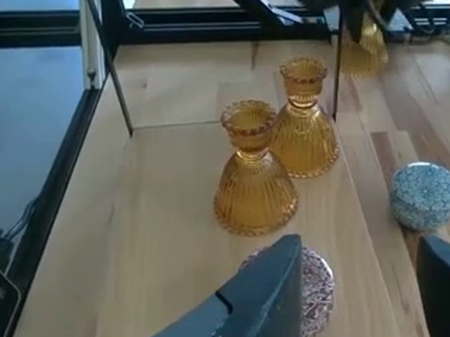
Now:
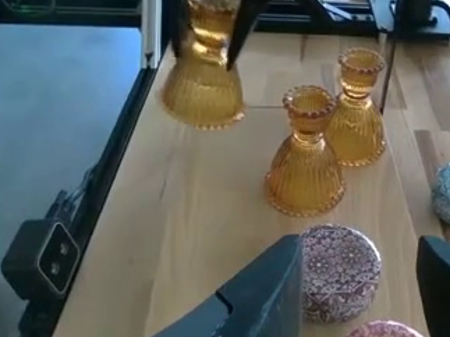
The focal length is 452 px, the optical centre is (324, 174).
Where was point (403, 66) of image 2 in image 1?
[357, 67]
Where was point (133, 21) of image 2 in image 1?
[75, 39]
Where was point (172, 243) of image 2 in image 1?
[116, 276]
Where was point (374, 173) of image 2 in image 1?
[327, 182]
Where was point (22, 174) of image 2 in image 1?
out of view
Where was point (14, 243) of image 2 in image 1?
out of view
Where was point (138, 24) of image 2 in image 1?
[79, 42]
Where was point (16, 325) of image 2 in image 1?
out of view
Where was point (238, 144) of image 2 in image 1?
[186, 163]
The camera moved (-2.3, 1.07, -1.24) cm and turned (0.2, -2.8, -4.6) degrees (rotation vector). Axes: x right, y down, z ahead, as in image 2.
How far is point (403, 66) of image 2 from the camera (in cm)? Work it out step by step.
Same point in image 1: (357, 67)
Lens distortion: small
With the camera's turn undone = (357, 67) rotated by (-0.2, 2.8, 4.6) degrees = (388, 72)
Disparity in x = 388 - 403 = -15 px
Pixels from centre = 388 - 324 = 64 px
Depth = (focal length · move right - pixels from centre · move ahead) / disparity = (452 · (-2.3) - 64 · (-1.24)) / (-15) = (-1039.6 - (-79.36)) / (-15) = -960.24 / (-15) = 64.0 cm
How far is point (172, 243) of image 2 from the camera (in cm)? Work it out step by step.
Same point in image 1: (116, 276)
Lens distortion: small
With the camera's turn undone = (116, 276) rotated by (-0.2, 2.8, 4.6) degrees = (135, 260)
Disparity in x = 135 - 172 = -37 px
Pixels from centre = 135 - 324 = -189 px
Depth = (focal length · move right - pixels from centre · move ahead) / disparity = (452 · (-2.3) - (-189) · (-1.24)) / (-37) = (-1039.6 - 234.36) / (-37) = -1273.96 / (-37) = 34.4 cm
